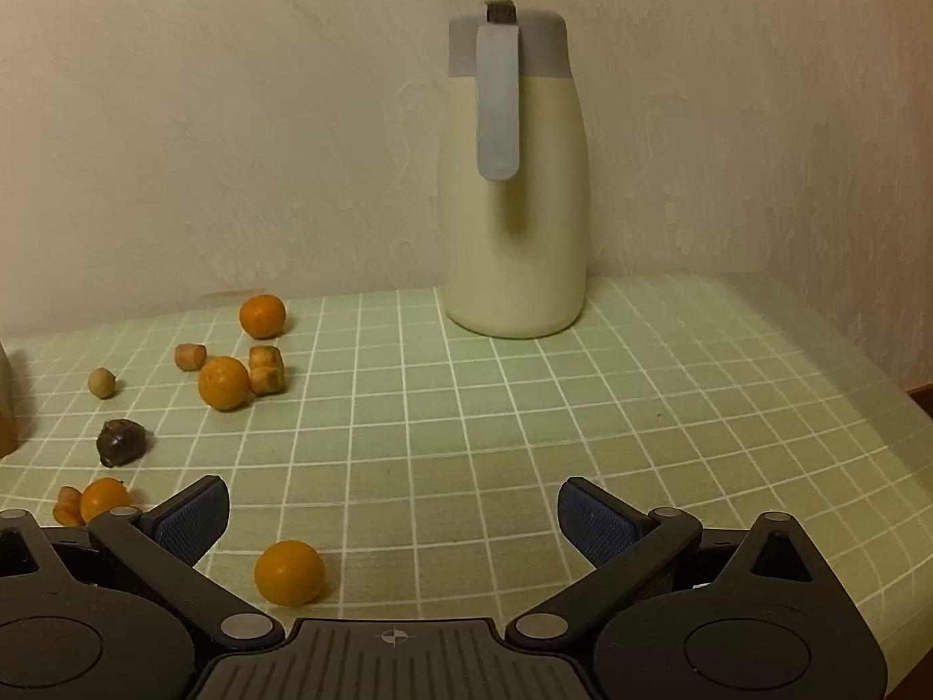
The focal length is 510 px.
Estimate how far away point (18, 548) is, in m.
0.07
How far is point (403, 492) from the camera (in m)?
0.28
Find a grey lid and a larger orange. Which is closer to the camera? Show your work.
Grey lid: pixel (542, 32), depth ≈ 28.5 cm
Larger orange: pixel (225, 378), depth ≈ 33.9 cm
Depths: 28.5 < 33.9
Closer to the camera: grey lid
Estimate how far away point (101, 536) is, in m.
0.08
